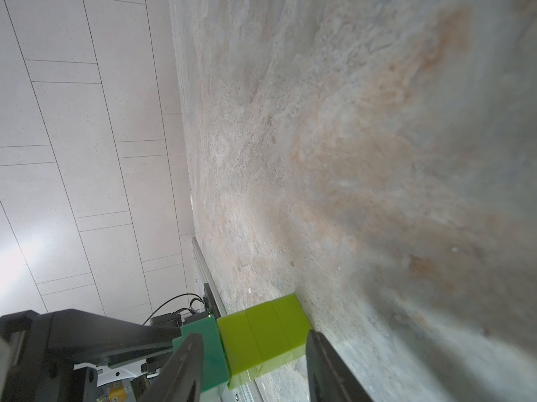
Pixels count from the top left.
In this image, the green brick at (237, 337) sits on the gripper's left.
Depth-wise, along the approach, the green brick at (237, 337) lies in front of the fingers by 3 centimeters.
